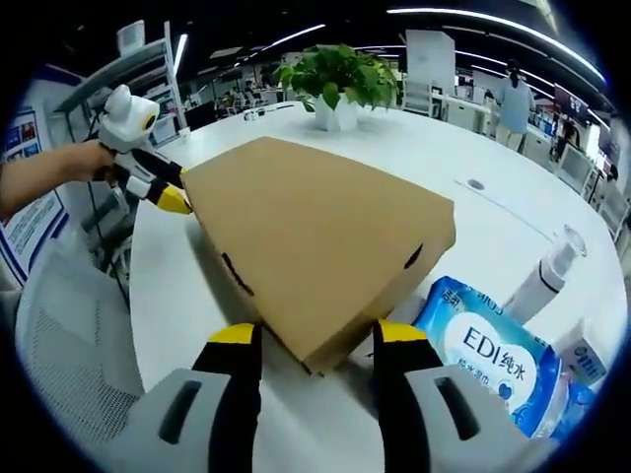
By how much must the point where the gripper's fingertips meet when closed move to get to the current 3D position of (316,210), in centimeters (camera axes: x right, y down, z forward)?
(-1.1, -7.1, 1.2)

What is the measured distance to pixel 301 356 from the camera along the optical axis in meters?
0.076

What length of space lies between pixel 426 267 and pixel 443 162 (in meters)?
0.394

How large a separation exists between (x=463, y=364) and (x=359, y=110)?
103.7cm

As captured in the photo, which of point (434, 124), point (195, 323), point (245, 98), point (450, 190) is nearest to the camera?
point (195, 323)

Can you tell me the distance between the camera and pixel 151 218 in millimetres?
348

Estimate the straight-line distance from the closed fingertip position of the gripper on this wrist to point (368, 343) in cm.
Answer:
5.6

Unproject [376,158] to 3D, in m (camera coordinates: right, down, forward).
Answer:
(0.129, -0.163, 0.418)

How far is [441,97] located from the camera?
7.010ft

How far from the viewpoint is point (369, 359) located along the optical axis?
0.472 feet

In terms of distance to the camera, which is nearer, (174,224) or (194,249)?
(194,249)

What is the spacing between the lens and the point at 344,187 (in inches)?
6.16

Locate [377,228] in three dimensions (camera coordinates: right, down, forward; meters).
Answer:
(0.036, -0.003, 0.120)

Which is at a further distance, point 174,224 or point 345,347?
point 174,224

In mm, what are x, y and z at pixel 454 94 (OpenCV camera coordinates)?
(3234, -3272, 3255)

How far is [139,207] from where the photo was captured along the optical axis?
40.4 cm

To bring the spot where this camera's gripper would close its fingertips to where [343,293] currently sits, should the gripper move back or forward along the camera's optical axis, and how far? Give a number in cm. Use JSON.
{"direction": "back", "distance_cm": 3.4}

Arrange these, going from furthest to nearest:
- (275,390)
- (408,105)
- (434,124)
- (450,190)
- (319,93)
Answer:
(408,105) > (434,124) > (319,93) > (450,190) > (275,390)

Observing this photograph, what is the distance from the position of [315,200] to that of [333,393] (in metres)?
0.150

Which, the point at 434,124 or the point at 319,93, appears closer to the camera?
the point at 319,93

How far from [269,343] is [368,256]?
4.79 inches

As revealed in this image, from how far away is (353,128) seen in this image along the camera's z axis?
0.613m

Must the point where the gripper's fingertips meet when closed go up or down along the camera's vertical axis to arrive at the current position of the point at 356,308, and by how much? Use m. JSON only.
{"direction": "up", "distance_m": 0.021}

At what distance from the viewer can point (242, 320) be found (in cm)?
18.0

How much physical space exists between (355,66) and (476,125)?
9.192 feet

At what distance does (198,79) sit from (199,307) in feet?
21.991

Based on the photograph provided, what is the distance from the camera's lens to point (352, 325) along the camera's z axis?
0.089 m
